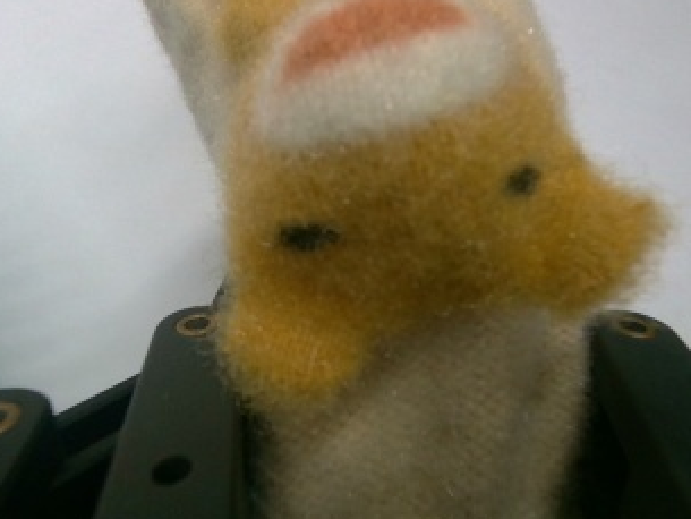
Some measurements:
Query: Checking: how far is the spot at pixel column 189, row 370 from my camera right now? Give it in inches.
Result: 2.9 inches
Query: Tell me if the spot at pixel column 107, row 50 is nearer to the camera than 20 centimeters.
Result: no
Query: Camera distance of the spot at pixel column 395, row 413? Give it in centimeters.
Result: 6.4 centimeters
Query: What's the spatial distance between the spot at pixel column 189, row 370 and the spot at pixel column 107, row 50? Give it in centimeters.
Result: 22.8 centimeters
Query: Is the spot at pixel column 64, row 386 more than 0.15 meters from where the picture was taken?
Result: yes
